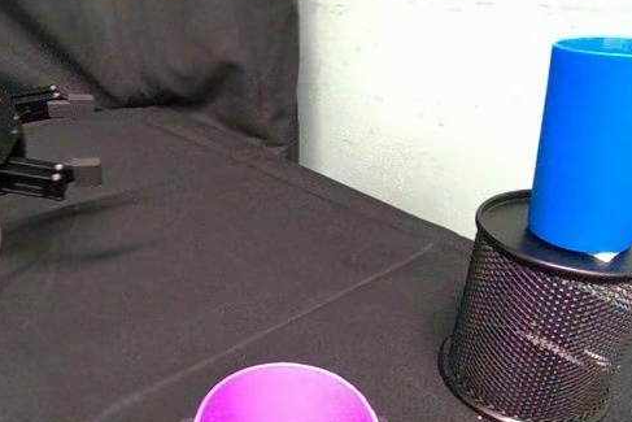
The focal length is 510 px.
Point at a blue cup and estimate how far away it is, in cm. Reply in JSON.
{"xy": [597, 142], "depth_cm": 19.8}
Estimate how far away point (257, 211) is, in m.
0.49
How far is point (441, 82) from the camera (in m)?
0.72
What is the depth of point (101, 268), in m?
0.41
